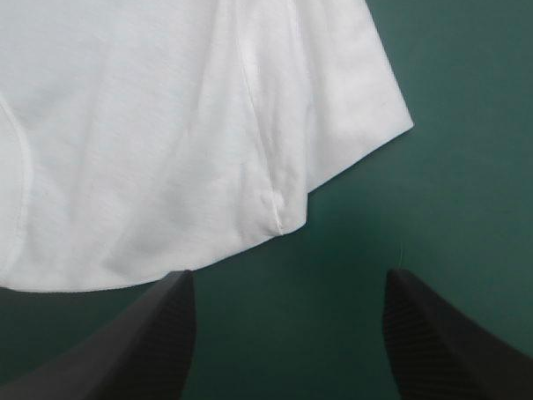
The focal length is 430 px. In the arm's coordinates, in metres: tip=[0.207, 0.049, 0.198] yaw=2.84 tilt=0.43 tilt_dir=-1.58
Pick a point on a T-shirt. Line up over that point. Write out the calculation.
T-shirt: pixel (133, 128)
Spot straight below the gripper: (309, 255)
Gap right in the image: about -0.102 m
Gap up in the image: about 0.070 m
Image right, in the arm's axes = (cos(yaw), sin(yaw)) = (cos(2.84), sin(2.84)) = (-0.955, 0.297)
Image up, in the arm's axes = (-sin(yaw), cos(yaw)) = (-0.297, -0.955)
Move = gap right * image right + gap up * image up = -0.102 * (-0.955, 0.297) + 0.070 * (-0.297, -0.955) = (0.077, -0.097) m
New position = tip + move = (0.207, 0.049) + (0.077, -0.097) = (0.284, -0.048) m
Length of the move = sqrt(0.077^2 + (-0.097)^2) = 0.124 m
Lined up before moving (within 0.02 m)? 0.124 >= 0.02, so no
